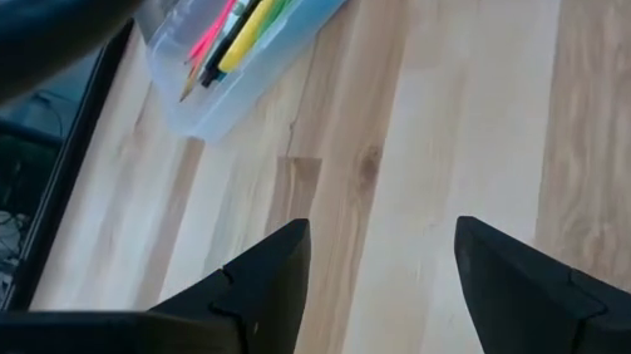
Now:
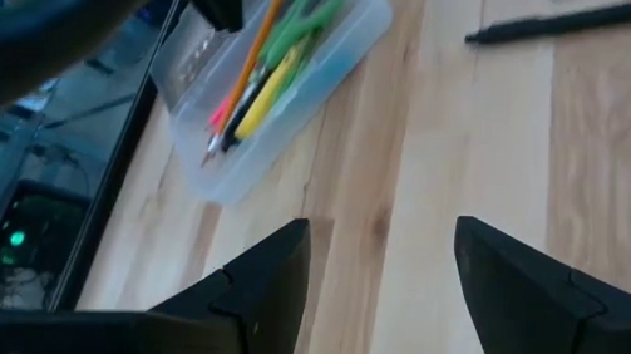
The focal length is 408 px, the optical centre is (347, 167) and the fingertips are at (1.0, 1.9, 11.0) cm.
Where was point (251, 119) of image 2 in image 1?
[235, 52]
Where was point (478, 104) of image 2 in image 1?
[479, 41]
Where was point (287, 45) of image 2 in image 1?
out of view
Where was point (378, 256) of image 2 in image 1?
[366, 196]
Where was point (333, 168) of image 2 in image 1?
[322, 106]
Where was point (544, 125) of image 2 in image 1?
[547, 64]
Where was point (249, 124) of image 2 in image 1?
[232, 58]
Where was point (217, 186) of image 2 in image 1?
[199, 121]
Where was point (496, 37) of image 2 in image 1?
out of view
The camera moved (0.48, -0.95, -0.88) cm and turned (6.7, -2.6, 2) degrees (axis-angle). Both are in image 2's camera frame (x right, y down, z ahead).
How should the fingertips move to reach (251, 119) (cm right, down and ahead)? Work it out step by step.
Same point in image 1: (235, 52)
Lens distortion: small, but the point shifts too little to triangulate reliably
Depth ≈ 32.7 cm
Right of the camera = (x - centre x) × depth / focal length = (251 - 347) × 32.7 / 408 = -7.7 cm
Down from the camera = (y - centre y) × depth / focal length = (119 - 167) × 32.7 / 408 = -3.8 cm
Offset = (right, down, depth) - fingertips = (-7.7, -3.8, 32.7) - (1.0, 1.9, 11.0) = (-8.7, -5.7, 21.7) cm
Between the fingers? no
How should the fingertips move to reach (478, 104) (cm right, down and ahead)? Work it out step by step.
Same point in image 1: (479, 41)
Lens distortion: small
Without the rotation = (479, 41) rotated by (-6.7, 2.6, -2) degrees = (492, 85)
Parallax in y = 85 - 104 = -19 px
Pixels from centre = 85 - 167 = -82 px
Depth = (focal length × move down - pixels from centre × move ahead) / parallax = (408 × (-0.95) - (-82) × (-0.88)) / (-19) = (-387.6 - 72.16) / (-19) = -459.76 / (-19) = 24.2 cm
Right of the camera = (x - centre x) × depth / focal length = (478 - 347) × 24.2 / 408 = 7.8 cm
Down from the camera = (y - centre y) × depth / focal length = (104 - 167) × 24.2 / 408 = -3.7 cm
Offset = (right, down, depth) - fingertips = (7.8, -3.7, 24.2) - (1.0, 1.9, 11.0) = (6.8, -5.6, 13.2) cm
Between the fingers? no
